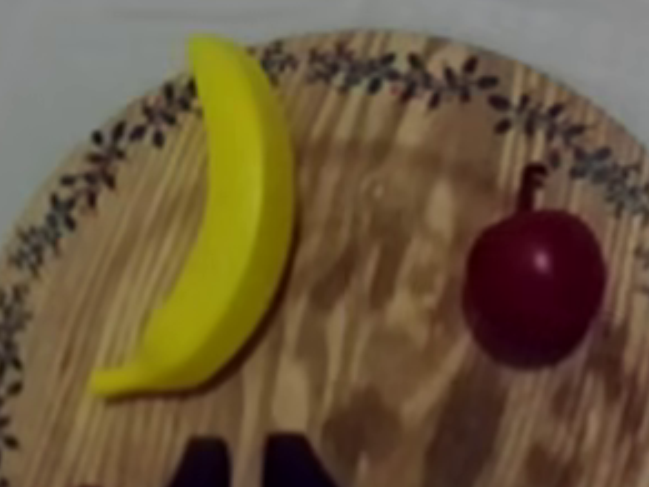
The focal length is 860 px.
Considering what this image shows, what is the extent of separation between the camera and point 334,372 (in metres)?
0.342

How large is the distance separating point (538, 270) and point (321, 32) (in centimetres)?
15.2

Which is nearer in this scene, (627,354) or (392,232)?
(627,354)

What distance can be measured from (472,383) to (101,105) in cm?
22.6

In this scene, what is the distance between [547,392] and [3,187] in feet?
0.911

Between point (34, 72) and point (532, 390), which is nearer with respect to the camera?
point (532, 390)

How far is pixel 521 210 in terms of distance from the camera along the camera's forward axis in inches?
13.02

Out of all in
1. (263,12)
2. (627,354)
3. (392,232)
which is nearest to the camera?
(627,354)

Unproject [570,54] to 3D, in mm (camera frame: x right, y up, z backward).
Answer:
(108, 83, -361)

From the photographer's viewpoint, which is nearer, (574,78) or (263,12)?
(574,78)

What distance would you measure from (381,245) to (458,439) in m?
0.084

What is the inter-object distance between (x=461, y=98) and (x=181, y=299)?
0.141m

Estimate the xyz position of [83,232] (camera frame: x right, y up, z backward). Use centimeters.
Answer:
(-11.1, 0.6, -38.6)

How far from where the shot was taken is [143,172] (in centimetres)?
39.1

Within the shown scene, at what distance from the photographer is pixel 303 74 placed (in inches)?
14.77

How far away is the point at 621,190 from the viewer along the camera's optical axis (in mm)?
321

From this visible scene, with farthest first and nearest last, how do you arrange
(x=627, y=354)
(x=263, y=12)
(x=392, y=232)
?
(x=263, y=12) > (x=392, y=232) > (x=627, y=354)

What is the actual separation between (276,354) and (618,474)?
145 mm

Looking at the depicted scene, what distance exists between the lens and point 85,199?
391mm

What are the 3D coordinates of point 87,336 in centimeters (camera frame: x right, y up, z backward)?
(-10.4, -4.1, -36.7)

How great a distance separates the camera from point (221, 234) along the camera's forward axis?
34.1 centimetres

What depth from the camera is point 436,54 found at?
0.357m

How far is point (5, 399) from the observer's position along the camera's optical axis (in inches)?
14.15
